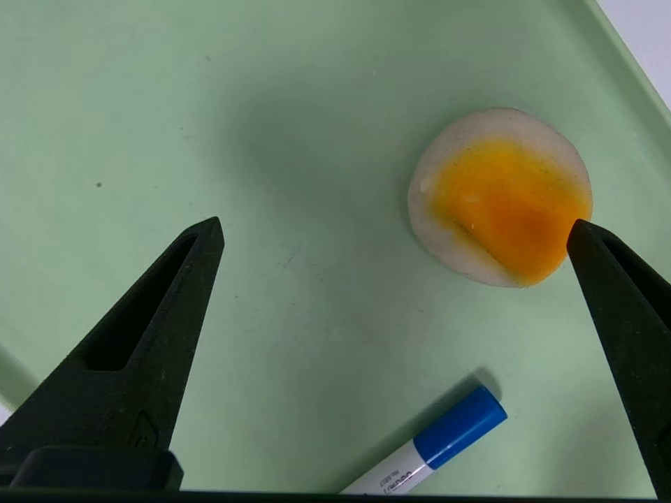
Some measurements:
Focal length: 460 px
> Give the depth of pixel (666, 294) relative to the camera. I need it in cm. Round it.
Roughly 9 cm from the viewpoint.
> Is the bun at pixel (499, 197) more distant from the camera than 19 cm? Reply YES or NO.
NO.
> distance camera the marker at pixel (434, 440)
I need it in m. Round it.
I'd say 0.18 m.
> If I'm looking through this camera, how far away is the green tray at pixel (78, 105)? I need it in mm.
Its depth is about 174 mm.
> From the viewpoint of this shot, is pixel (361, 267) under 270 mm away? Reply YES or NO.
YES.
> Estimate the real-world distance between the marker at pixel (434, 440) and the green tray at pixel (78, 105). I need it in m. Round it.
0.19 m
